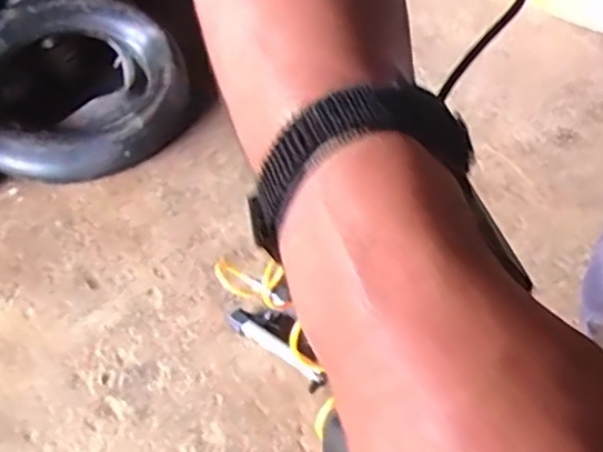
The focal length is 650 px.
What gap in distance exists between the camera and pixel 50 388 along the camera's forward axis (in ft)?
3.316

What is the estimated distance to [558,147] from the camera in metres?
1.289

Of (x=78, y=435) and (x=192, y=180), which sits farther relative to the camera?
(x=192, y=180)

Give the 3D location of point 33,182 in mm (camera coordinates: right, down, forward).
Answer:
(-536, -85, 1345)

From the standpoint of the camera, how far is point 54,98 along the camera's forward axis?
1421 millimetres

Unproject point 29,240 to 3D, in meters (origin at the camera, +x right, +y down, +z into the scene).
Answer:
(-0.510, 0.029, 1.252)

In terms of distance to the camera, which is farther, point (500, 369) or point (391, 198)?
point (391, 198)

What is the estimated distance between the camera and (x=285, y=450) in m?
0.905

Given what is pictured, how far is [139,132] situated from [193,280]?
0.378 metres

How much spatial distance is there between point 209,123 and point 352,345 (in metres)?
1.323

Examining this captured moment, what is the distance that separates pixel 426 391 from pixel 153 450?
2.845ft

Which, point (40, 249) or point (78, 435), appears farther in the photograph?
point (40, 249)

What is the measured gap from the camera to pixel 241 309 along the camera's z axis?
1.066 m

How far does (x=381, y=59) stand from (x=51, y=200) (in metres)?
1.227

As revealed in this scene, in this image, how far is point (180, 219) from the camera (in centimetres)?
124.6

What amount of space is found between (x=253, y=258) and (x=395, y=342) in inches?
40.30

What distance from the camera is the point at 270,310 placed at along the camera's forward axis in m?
1.030

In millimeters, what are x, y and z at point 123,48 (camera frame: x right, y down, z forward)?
(-397, -397, 1506)

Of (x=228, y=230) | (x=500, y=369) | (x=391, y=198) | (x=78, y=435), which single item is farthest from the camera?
(x=228, y=230)

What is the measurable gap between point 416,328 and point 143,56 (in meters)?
1.349

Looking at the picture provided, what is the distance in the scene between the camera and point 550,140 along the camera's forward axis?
4.254 ft

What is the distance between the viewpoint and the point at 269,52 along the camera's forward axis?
0.737 ft

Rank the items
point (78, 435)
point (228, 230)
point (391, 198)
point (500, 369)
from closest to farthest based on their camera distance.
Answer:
point (500, 369)
point (391, 198)
point (78, 435)
point (228, 230)
